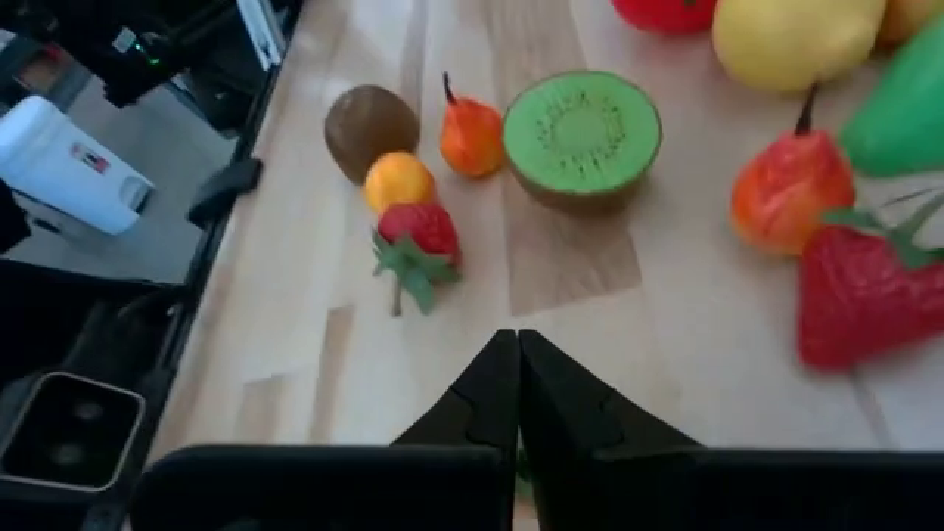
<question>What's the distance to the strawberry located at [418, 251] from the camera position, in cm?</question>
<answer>roughly 17 centimetres</answer>
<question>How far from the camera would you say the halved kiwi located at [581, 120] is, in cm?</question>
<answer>roughly 16 centimetres</answer>
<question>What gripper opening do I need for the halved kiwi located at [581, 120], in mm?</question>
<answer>roughly 49 millimetres</answer>
